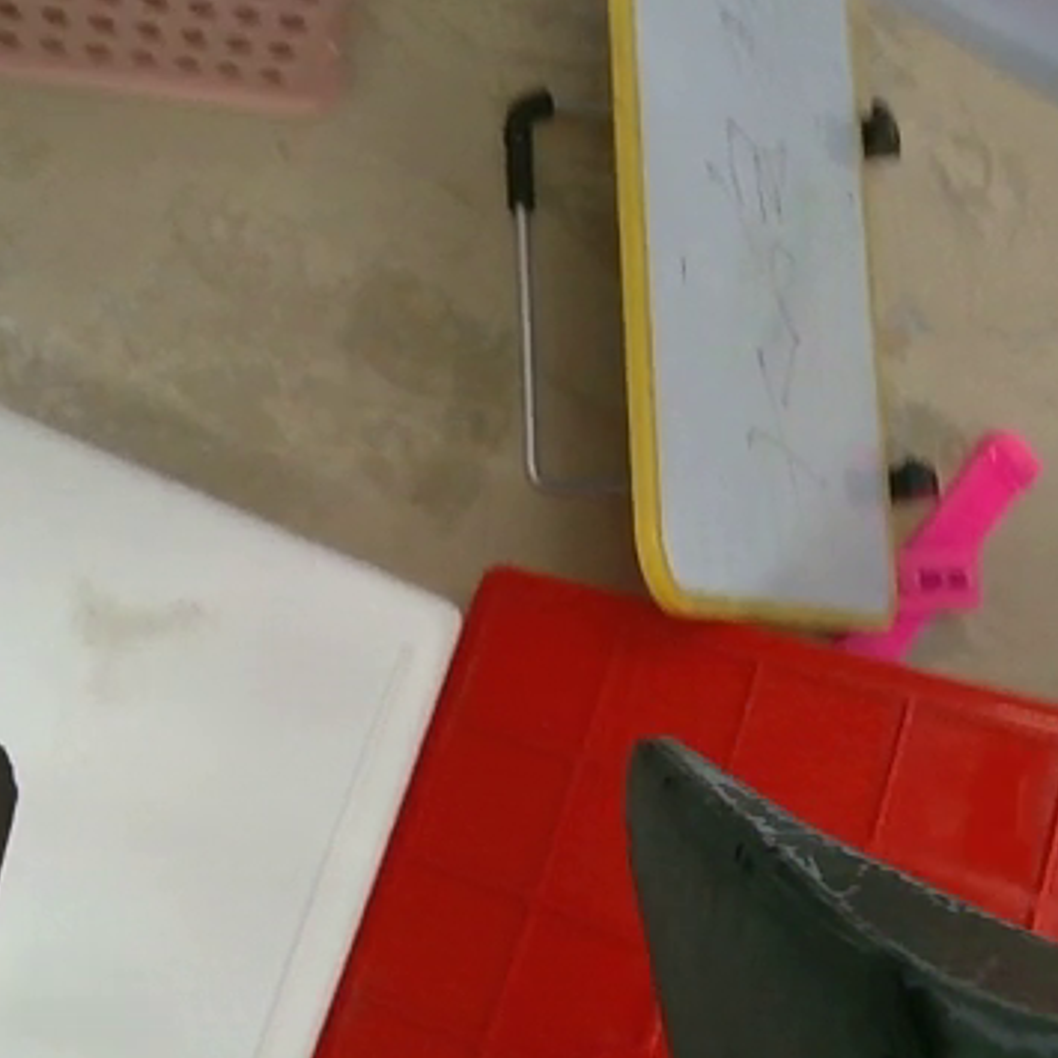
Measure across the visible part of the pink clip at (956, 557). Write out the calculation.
True size ≈ 3.0 cm
Edges: (917, 533), (980, 572)
Size in pixels = √((980 − 917)² + (572 − 533)²) = 74 px
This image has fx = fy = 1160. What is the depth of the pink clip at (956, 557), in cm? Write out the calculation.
Depth = focal length × true size ÷ size in pixels = 1160 × 3.0 ÷ 74 = 47.0 cm
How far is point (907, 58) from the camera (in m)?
0.52
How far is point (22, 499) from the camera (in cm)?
29.7
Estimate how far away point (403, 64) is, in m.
0.44
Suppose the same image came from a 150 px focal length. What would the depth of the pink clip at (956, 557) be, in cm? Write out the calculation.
Depth = focal length × true size ÷ size in pixels = 150 × 3.0 ÷ 74 = 6.1 cm
